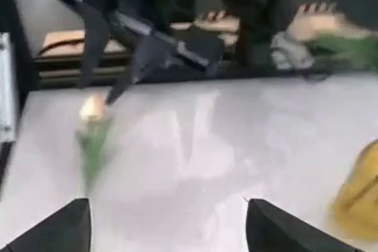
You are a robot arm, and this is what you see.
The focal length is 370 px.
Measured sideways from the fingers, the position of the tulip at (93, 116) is 7.2 centimeters to the left.
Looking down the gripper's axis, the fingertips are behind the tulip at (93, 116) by 41.6 centimeters.
